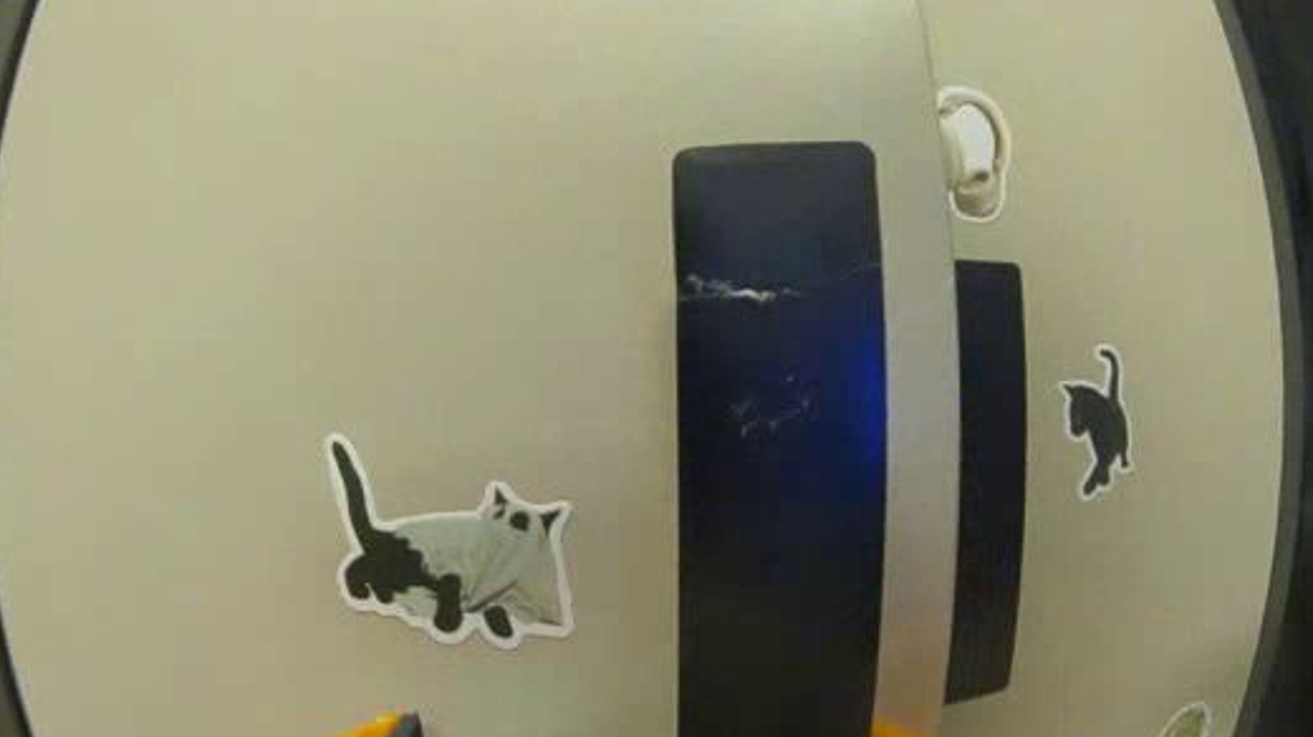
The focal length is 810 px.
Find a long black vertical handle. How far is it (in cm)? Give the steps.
Pixel: (781, 288)
Edge pixels: (681, 529), (883, 528)
Apparent size = sqrt((883 - 681)^2 + (529 - 528)^2) = 202 px
Physical size: about 3.1 cm
Distance = focal length * physical size / apparent size = 810 * 3.1 / 202 = 12.4 cm
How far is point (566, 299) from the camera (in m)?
0.154
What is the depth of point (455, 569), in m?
0.155
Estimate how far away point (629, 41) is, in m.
0.154
